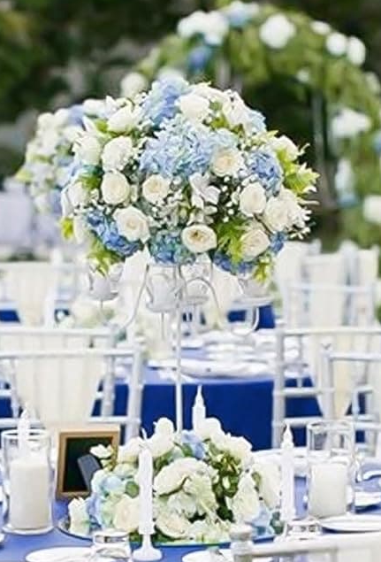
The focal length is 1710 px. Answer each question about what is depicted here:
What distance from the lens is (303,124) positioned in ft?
71.2

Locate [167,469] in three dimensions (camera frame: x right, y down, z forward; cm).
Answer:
(-5, 41, 371)

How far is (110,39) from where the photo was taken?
2189 cm

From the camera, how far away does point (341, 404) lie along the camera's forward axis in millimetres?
6372

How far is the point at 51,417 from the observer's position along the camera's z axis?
536 centimetres

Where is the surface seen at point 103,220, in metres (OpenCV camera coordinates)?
(-0.19, -0.13, 3.73)

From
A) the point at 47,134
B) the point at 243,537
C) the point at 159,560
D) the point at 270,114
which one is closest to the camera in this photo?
the point at 243,537

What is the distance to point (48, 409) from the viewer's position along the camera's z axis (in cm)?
536

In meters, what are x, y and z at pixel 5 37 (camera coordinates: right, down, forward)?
(-2.23, -2.92, 20.84)

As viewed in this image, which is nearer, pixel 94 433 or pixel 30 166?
pixel 94 433

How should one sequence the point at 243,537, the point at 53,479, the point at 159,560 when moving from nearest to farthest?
the point at 243,537 → the point at 159,560 → the point at 53,479

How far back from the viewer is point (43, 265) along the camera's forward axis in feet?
27.1

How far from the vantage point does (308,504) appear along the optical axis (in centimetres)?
395

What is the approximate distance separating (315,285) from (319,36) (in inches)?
165

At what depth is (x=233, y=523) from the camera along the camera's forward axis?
375 centimetres

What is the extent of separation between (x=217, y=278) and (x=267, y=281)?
667 millimetres

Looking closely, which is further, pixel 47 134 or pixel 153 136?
pixel 47 134

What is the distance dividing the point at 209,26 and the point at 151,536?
8.15 meters

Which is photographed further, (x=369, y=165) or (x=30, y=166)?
(x=369, y=165)

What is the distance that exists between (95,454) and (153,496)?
0.24 meters

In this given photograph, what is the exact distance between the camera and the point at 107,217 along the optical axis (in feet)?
12.2

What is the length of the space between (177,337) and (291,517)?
18.5 inches

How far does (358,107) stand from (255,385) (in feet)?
18.9
